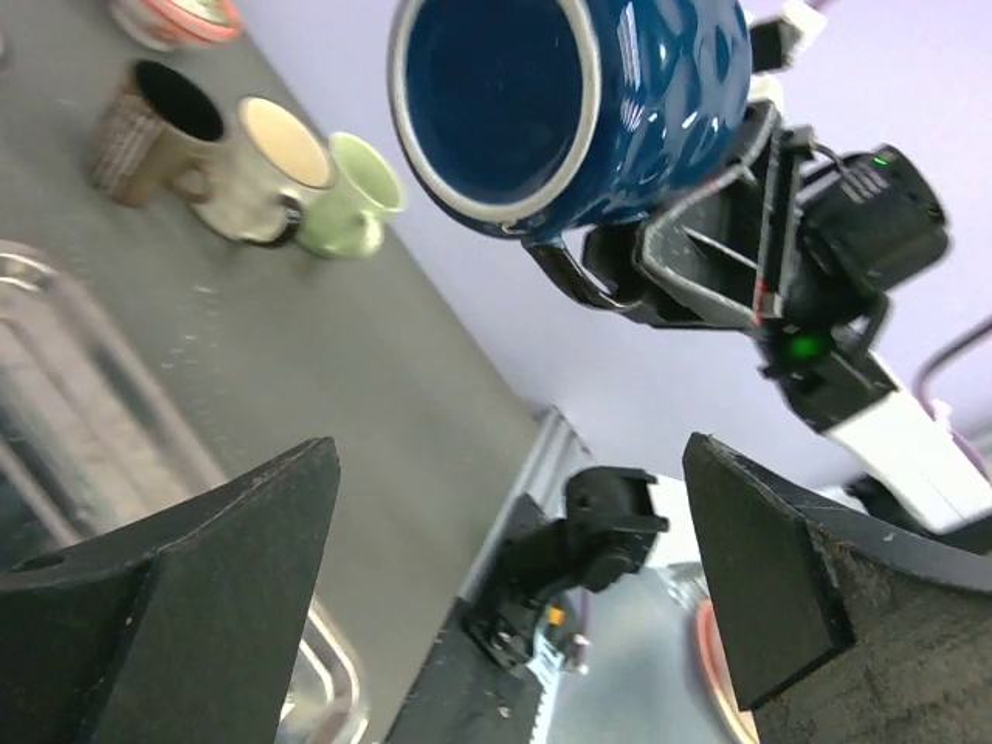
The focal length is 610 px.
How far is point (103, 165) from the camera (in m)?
0.41
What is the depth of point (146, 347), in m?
0.38
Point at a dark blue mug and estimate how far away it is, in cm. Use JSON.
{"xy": [549, 117], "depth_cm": 16.2}
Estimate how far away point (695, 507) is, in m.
0.14
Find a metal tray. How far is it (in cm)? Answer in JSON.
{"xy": [98, 450], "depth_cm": 32.7}
